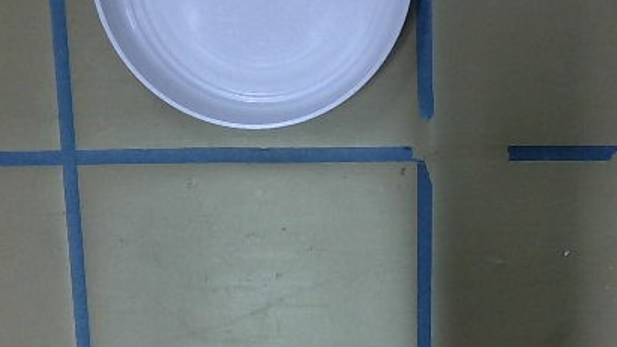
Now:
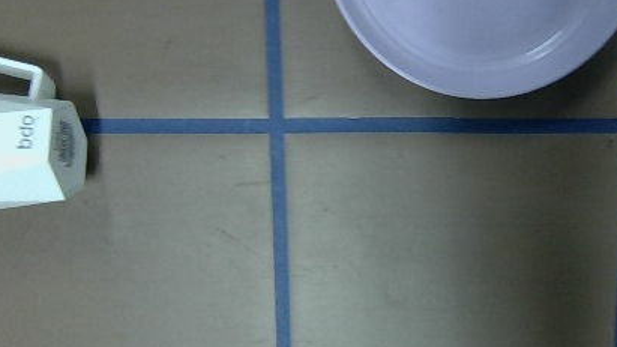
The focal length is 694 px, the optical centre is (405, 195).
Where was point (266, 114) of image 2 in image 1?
[58, 147]
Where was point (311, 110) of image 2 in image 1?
[102, 141]
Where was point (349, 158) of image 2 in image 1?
[141, 189]
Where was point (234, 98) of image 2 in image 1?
[26, 130]
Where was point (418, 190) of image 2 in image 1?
[212, 220]
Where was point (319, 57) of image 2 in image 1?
[107, 90]
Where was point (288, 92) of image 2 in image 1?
[79, 124]
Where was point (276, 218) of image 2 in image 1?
[73, 249]
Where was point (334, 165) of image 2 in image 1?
[127, 196]
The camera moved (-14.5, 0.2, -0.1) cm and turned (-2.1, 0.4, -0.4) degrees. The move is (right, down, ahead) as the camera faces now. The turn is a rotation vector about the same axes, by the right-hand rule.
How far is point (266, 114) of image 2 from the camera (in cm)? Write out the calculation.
Match in image 1: (58, 147)
Lens distortion: small
Without the rotation = (58, 147) rotated by (2.1, -0.4, 0.4) degrees = (51, 119)
Disparity in x = 51 - 266 = -215 px
Pixels from centre = 51 - 405 = -354 px
Depth = (focal length × move right - pixels from centre × move ahead) / disparity = (694 × (-14.5) - (-354) × (-0.1)) / (-215) = (-10063 - 35.4) / (-215) = -10098.4 / (-215) = 47.0 cm
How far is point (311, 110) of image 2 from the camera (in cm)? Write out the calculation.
Match in image 1: (102, 141)
Lens distortion: small
Without the rotation = (102, 141) rotated by (2.1, -0.4, 0.4) degrees = (96, 113)
Disparity in x = 96 - 311 = -215 px
Pixels from centre = 96 - 405 = -309 px
Depth = (focal length × move right - pixels from centre × move ahead) / disparity = (694 × (-14.5) - (-309) × (-0.1)) / (-215) = (-10063 - 30.9) / (-215) = -10093.9 / (-215) = 46.9 cm
